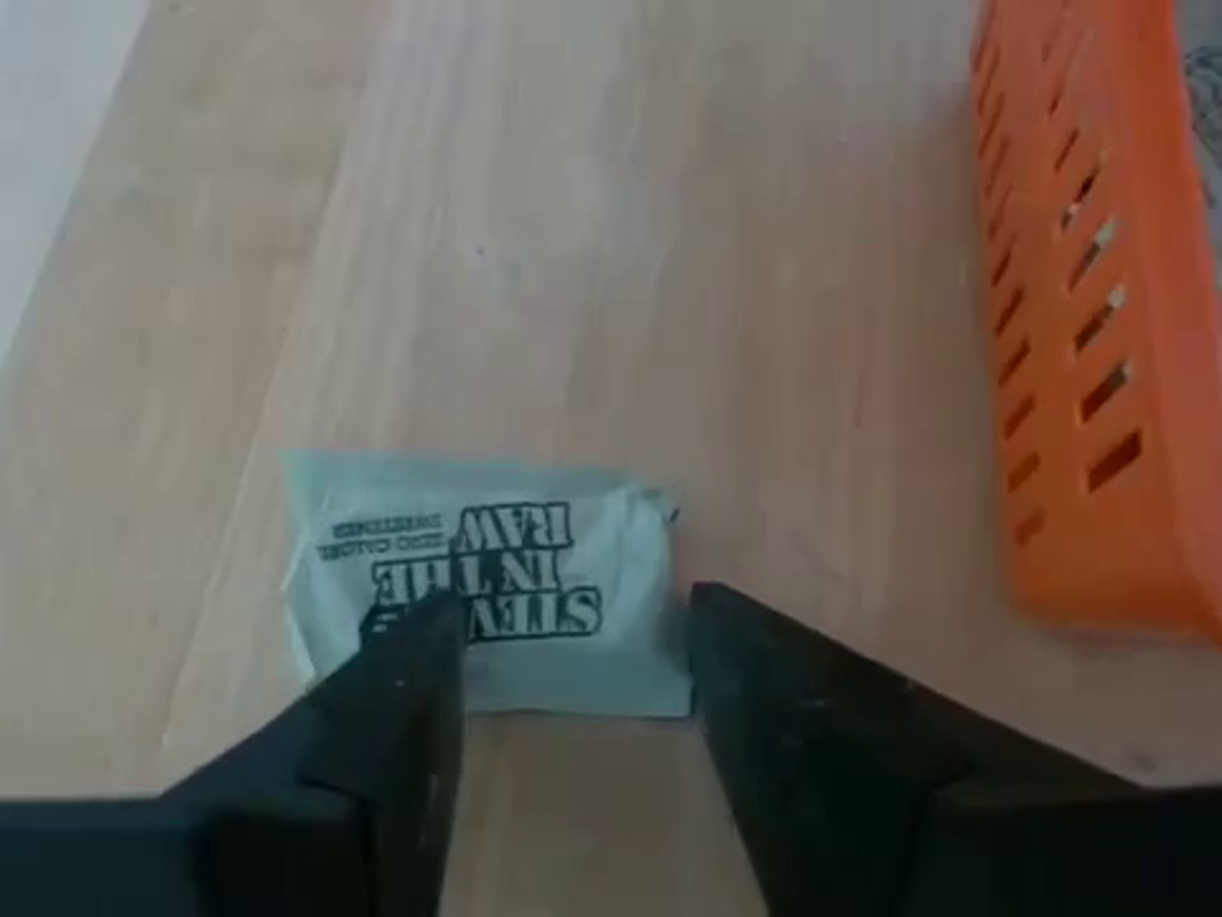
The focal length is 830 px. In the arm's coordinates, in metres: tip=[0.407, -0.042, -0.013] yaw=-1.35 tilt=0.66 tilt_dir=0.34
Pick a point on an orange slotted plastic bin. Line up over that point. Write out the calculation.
Orange slotted plastic bin: at (1103, 304)
Where the gripper would land: (571, 610)
Gap right in the image: about 0.046 m
Gap up in the image: about 0.019 m
Image right, in the arm's axes = (cos(yaw), sin(yaw)) = (cos(-1.35), sin(-1.35)) = (0.219, -0.976)
Image up, in the arm's axes = (-sin(yaw), cos(yaw)) = (0.976, 0.219)
Move = gap right * image right + gap up * image up = 0.046 * (0.219, -0.976) + 0.019 * (0.976, 0.219) = (0.029, -0.041) m
Goal = tip + move = (0.407, -0.042) + (0.029, -0.041) = (0.436, -0.083) m
Distance to move = sqrt(0.029^2 + (-0.041)^2) = 0.050 m
Already lined up (within 0.02 m)? 0.050 >= 0.02, so no
